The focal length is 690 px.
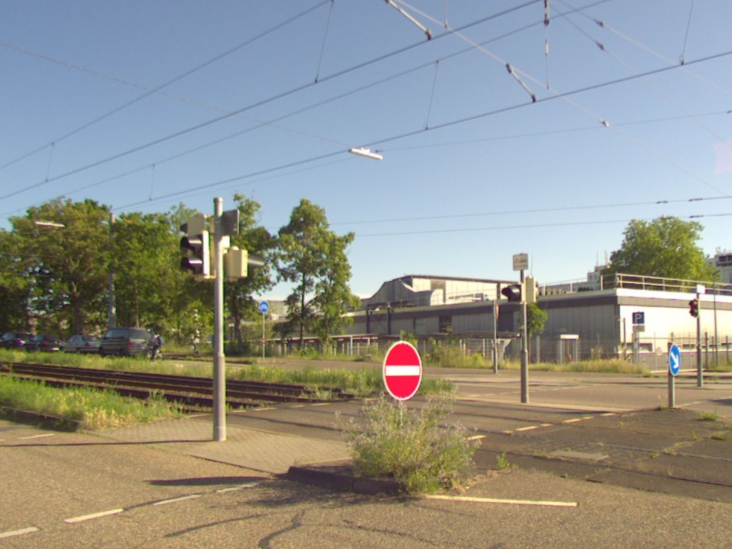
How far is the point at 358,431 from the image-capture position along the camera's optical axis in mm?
10096

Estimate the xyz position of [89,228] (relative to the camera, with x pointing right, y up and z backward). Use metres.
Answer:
(-24.57, 3.88, -63.42)

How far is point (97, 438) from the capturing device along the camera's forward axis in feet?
33.0

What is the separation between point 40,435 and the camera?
1054 centimetres

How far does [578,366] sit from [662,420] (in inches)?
872

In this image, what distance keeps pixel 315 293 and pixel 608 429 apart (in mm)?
36314

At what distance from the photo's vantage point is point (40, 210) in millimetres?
61193

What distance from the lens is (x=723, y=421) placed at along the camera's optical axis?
11.2 m

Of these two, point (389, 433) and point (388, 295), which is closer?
point (389, 433)

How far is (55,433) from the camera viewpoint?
10702mm

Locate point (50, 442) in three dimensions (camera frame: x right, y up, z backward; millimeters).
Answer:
(-4377, -2289, -9730)

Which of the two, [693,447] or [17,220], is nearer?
[693,447]

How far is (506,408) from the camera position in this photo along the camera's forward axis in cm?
1339

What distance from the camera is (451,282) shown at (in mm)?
79211

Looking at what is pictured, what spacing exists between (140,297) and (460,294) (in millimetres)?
36298

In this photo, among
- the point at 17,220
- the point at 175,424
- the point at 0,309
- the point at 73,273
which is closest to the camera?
the point at 175,424

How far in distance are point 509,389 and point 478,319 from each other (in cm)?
4010

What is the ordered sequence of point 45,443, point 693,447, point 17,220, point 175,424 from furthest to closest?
point 17,220 → point 175,424 → point 45,443 → point 693,447

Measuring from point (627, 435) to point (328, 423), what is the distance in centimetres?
458

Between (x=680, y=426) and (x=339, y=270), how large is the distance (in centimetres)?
3281

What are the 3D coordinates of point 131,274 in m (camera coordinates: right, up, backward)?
(-18.11, -0.09, -54.72)

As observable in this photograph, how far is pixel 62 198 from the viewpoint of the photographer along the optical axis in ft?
203

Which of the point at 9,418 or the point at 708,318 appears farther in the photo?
the point at 708,318
